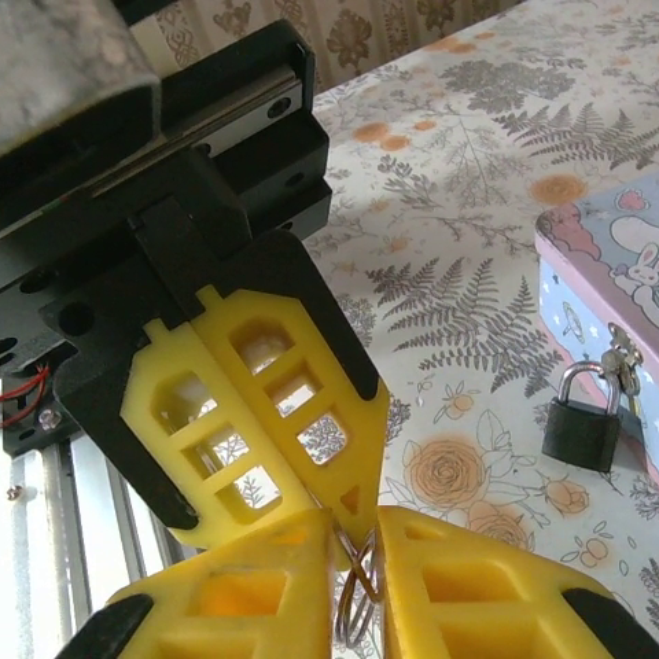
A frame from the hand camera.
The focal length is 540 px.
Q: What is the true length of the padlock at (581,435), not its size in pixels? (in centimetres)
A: around 4.9 centimetres
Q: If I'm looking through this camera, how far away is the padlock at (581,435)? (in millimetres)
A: Approximately 247 millimetres.
